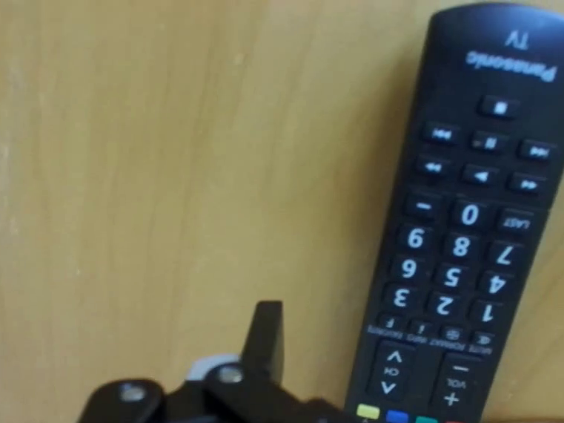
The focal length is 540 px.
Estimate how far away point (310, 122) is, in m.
0.188
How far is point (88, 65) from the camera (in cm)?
18.7
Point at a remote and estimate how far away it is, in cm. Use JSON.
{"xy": [510, 64], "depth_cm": 15.3}
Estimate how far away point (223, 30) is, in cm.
17.9
